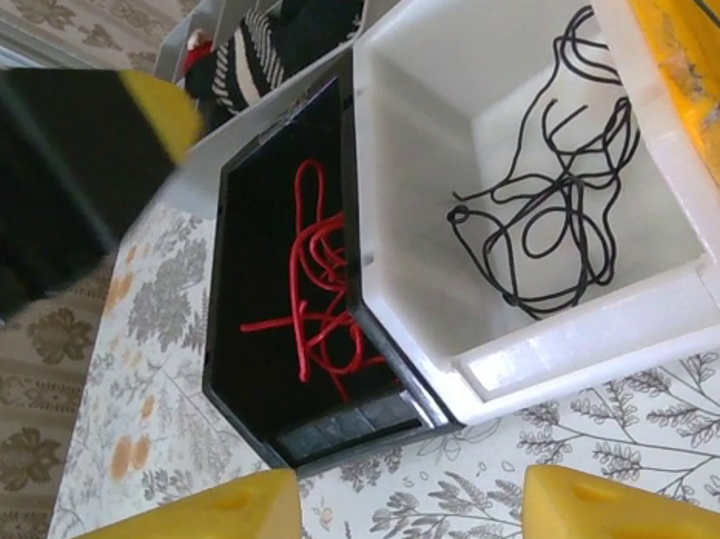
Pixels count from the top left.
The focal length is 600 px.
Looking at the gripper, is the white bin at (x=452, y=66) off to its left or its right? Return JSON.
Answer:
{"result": "right"}
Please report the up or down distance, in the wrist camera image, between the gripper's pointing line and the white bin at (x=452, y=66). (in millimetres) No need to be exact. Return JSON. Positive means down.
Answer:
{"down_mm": -37}
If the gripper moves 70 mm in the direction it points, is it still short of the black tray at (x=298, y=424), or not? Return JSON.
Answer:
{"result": true}
